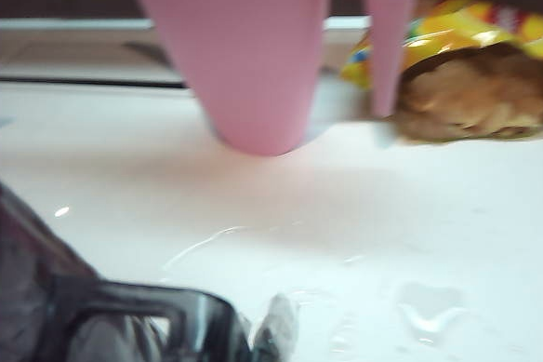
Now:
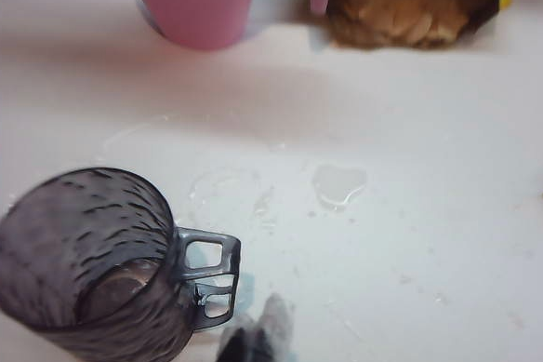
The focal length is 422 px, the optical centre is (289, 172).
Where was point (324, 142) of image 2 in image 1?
[406, 254]
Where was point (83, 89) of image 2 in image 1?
[148, 205]
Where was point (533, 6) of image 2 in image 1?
out of view
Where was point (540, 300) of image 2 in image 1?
out of view
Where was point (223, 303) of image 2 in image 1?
out of view
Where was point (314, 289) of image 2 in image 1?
out of view
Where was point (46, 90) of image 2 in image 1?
[112, 208]
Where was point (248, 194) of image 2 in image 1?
[324, 322]
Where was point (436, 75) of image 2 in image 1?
[524, 168]
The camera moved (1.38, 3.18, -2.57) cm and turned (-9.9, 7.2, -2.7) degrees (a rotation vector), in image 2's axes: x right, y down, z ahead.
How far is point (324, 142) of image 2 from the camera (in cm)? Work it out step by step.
Same point in image 1: (406, 254)
Lens distortion: small
Corrected for the turn = (406, 254) rotated by (9.9, -7.2, 2.7) degrees = (347, 183)
Shift in y = 183 - 142 = 41 px
Pixels from centre = 183 - 172 = 11 px
Depth = (focal length · move down - pixels from centre · move ahead) / shift = (422 · 3.18 - 11 · (-2.57)) / 41 = (1341.96 - (-28.27)) / 41 = 1370.23 / 41 = 33.4 cm
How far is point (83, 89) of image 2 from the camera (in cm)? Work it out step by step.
Same point in image 1: (148, 205)
Lens distortion: small
Corrected for the turn = (148, 205) rotated by (9.9, -7.2, 2.7) degrees = (86, 123)
Shift in y = 123 - 89 = 34 px
Pixels from centre = 123 - 172 = -49 px
Depth = (focal length · move down - pixels from centre · move ahead) / shift = (422 · 3.18 - (-49) · (-2.57)) / 34 = (1341.96 - 125.93) / 34 = 1216.03 / 34 = 35.8 cm
